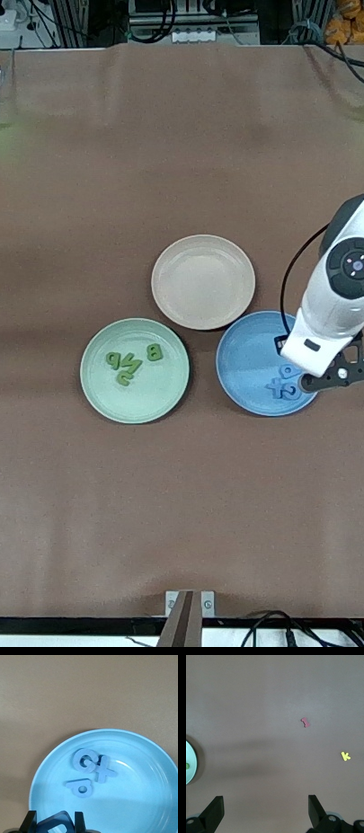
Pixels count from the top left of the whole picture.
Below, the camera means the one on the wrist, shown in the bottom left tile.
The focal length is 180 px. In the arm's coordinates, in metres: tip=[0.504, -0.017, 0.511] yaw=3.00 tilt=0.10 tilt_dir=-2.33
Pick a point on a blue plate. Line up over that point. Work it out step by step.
Blue plate: pixel (148, 799)
Going straight down, the gripper lands at: (55, 804)
Error right in the image ≈ 0.128 m
Error up in the image ≈ 0.003 m
Image right, in the arm's axes = (cos(yaw), sin(yaw)) = (cos(3.00), sin(3.00)) = (-0.990, 0.141)
Image up, in the arm's axes = (-sin(yaw), cos(yaw)) = (-0.141, -0.990)
Move = error right × image right + error up × image up = 0.128 × (-0.990, 0.141) + 0.003 × (-0.141, -0.990) = (-0.127, 0.015) m
Goal = tip + move = (0.504, -0.017) + (-0.127, 0.015) = (0.377, -0.002) m
Distance to move = √((-0.127)² + 0.015²) = 0.128 m
Lined up before the move (within 0.02 m)? 0.128 ≥ 0.02, so no
